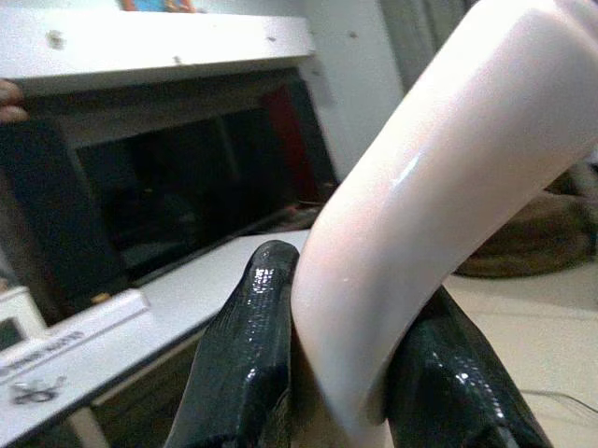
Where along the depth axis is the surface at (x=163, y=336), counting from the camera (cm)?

Close to 87.3 cm.

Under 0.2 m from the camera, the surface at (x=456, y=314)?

Yes

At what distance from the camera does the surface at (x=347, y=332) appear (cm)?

Estimated at 6.2 cm.

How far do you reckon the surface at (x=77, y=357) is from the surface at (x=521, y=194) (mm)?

About 1113 mm apart.

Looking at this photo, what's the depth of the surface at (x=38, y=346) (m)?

Looks like 0.978 m.

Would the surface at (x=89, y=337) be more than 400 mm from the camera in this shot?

Yes

